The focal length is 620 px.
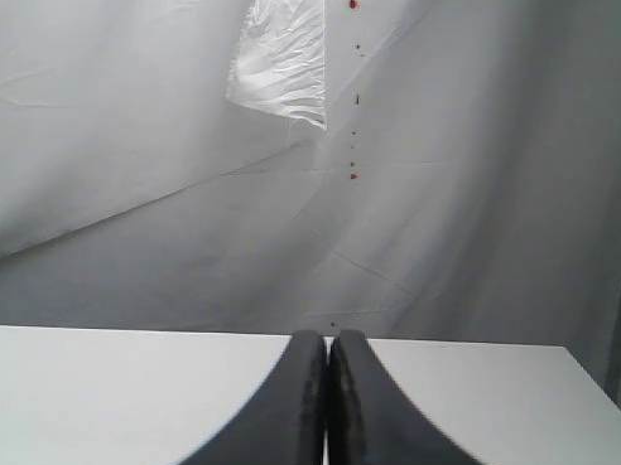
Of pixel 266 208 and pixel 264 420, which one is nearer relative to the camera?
pixel 264 420

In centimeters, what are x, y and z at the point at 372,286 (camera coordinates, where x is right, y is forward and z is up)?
(9.8, 97.4, -8.5)

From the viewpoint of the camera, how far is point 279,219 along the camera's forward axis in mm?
942

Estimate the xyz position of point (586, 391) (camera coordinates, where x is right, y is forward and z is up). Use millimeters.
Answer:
(271, 613, -157)

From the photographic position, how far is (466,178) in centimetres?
93.7

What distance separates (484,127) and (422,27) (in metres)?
0.17

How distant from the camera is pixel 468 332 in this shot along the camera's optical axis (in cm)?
100.5

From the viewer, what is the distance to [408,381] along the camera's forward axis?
610 mm

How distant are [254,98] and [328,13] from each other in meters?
0.17

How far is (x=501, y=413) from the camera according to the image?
56.4cm

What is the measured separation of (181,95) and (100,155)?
145 millimetres

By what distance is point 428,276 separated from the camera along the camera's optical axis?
3.195 feet

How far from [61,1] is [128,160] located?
223 millimetres

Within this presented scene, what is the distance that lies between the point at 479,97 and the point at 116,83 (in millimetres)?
515

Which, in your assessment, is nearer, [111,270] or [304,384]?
[304,384]

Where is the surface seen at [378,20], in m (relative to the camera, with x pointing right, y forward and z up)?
(0.094, 0.869, 0.296)

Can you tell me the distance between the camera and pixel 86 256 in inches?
36.87

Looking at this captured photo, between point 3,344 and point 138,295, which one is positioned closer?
point 3,344

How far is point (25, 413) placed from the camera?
1.726ft

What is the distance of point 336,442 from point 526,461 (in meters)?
0.46

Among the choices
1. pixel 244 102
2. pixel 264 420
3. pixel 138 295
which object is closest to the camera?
pixel 264 420

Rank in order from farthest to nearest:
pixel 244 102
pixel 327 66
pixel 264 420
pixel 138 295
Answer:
1. pixel 138 295
2. pixel 327 66
3. pixel 244 102
4. pixel 264 420

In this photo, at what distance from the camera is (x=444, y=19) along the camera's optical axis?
0.87 m
